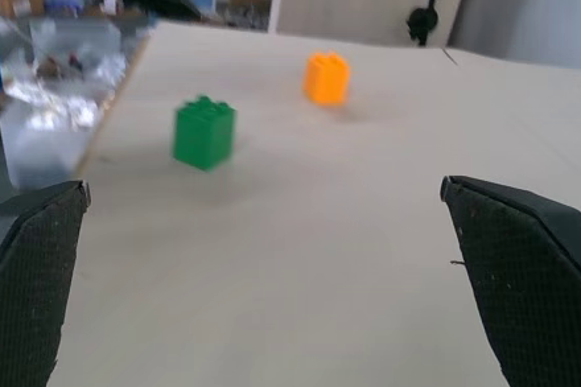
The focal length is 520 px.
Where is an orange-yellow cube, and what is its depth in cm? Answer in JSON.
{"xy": [326, 74], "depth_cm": 48.4}
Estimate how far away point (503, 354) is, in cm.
8.1
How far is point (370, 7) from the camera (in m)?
1.007
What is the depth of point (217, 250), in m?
0.284
